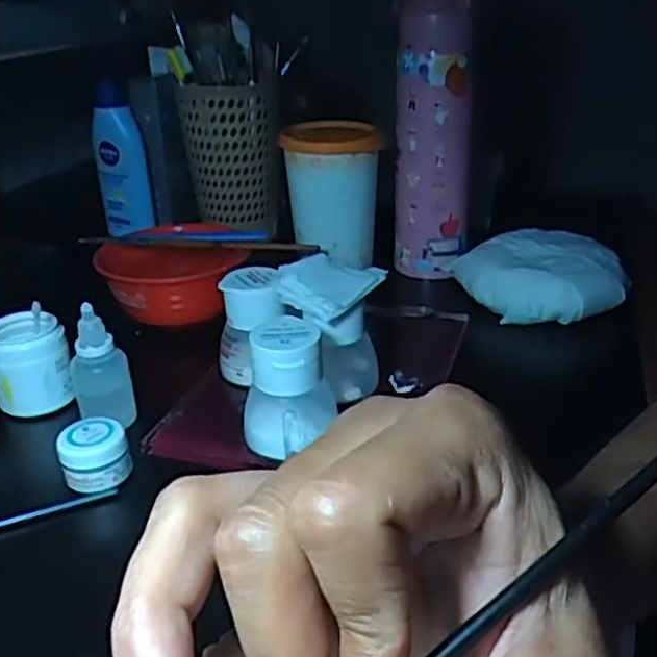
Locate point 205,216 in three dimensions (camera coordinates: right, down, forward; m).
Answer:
(-0.111, -0.103, 0.688)

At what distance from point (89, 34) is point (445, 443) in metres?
0.609

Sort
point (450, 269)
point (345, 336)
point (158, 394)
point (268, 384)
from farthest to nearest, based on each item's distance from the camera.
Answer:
point (450, 269)
point (158, 394)
point (345, 336)
point (268, 384)

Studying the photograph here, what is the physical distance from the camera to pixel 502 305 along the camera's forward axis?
53.6cm

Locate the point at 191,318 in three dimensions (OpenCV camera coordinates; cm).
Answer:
(-9.5, -0.7, 52.9)

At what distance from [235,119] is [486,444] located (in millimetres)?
518

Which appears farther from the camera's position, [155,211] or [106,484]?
[155,211]

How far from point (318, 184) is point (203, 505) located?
394 mm

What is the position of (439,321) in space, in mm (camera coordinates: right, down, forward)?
(80, -5, 530)

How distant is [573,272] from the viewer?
0.526 meters

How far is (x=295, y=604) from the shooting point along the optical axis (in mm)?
153

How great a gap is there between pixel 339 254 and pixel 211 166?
15.8cm

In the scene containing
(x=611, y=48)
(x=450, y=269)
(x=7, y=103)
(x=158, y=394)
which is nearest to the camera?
(x=158, y=394)

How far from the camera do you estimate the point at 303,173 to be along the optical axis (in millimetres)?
535

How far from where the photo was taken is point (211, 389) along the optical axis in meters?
0.458

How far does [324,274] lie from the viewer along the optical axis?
16.65 inches

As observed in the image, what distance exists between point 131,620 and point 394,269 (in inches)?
19.29

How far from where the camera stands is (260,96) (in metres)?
0.634

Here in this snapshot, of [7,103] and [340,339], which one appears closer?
[340,339]

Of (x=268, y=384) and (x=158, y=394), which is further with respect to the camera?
(x=158, y=394)

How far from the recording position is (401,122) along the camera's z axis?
0.565 meters

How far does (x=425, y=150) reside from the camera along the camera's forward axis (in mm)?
563

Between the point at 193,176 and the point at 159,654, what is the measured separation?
572 millimetres
